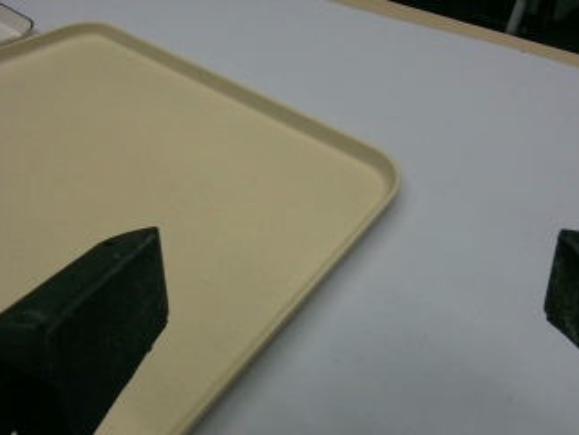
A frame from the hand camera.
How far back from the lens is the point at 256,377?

18.1 centimeters

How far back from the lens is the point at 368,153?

26.8 centimeters

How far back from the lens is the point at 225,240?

23.3 centimeters

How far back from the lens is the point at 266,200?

25.3 centimeters

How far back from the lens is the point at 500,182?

25.9 centimeters

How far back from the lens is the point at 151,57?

37.8 centimeters

